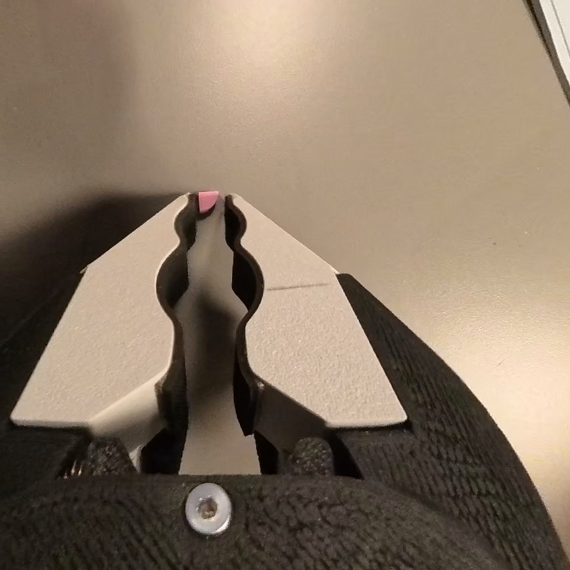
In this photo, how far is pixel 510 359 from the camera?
176mm

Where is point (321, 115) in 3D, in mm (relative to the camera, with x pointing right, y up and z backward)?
(15, 74, -167)

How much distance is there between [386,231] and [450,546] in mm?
127

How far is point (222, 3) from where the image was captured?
16.0 centimetres

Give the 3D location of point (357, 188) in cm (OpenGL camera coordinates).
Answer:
(2.8, 4.2, -16.8)

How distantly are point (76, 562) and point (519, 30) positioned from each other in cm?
25.4

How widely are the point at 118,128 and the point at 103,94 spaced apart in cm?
1.7

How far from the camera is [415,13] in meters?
0.184

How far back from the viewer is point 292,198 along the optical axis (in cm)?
16.0

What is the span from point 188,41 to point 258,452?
6.50 inches

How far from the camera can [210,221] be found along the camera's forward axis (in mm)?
150

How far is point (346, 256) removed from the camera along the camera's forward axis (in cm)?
16.3

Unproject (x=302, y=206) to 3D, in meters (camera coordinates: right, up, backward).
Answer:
(0.006, 0.033, -0.161)

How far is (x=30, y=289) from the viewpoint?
13.0 centimetres

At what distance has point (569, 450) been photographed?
0.583ft

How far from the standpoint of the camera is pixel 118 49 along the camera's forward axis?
14.6 centimetres
